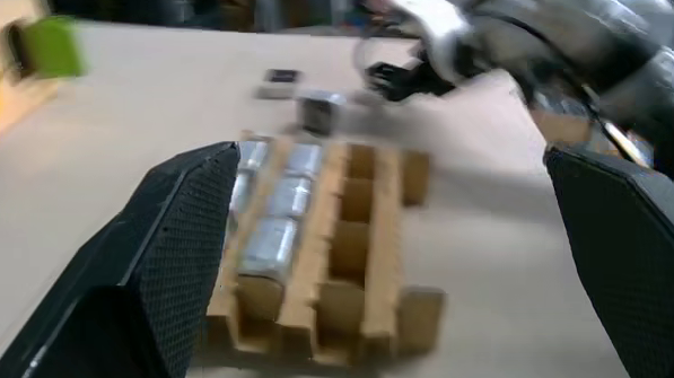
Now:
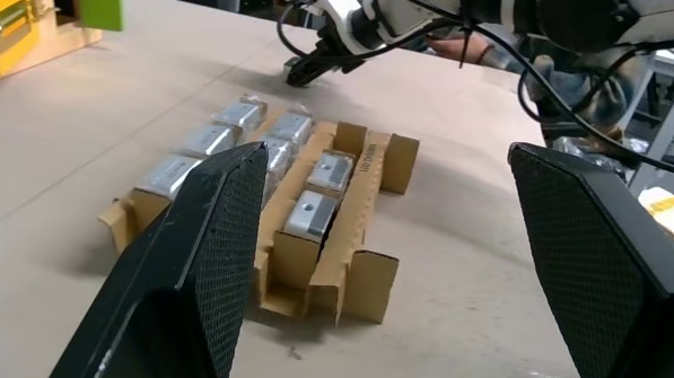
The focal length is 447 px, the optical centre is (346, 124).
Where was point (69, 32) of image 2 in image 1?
[28, 88]
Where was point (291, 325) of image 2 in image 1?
[347, 373]
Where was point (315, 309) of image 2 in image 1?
[369, 352]
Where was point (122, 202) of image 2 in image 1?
hidden
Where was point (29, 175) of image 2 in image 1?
[36, 264]
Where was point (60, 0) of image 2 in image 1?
[11, 55]
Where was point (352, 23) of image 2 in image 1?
moved
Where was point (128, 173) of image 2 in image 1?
hidden
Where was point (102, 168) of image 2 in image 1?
hidden
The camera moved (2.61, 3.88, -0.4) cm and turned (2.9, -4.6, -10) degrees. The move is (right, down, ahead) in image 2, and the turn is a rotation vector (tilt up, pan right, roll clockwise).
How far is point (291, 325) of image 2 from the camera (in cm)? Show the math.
Match in image 1: (347, 373)
Lens distortion: small
With the camera's turn undone = (347, 373) rotated by (-2.9, 4.6, 10) degrees = (337, 403)
Disparity in y = 403 - 325 = 78 px
Pixels from centre = 403 - 124 = 279 px
Depth = (focal length × move down - pixels from centre × move ahead) / disparity = (447 × 3.88 - 279 × (-0.4)) / 78 = (1734.36 - (-111.6)) / 78 = 1845.96 / 78 = 23.7 cm
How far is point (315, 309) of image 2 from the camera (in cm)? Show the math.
Match in image 1: (369, 352)
Lens distortion: small
With the camera's turn undone = (369, 352) rotated by (-2.9, 4.6, 10) degrees = (363, 386)
Disparity in y = 386 - 309 = 77 px
Pixels from centre = 386 - 124 = 262 px
Depth = (focal length × move down - pixels from centre × move ahead) / disparity = (447 × 3.88 - 262 × (-0.4)) / 77 = (1734.36 - (-104.8)) / 77 = 1839.16 / 77 = 23.9 cm
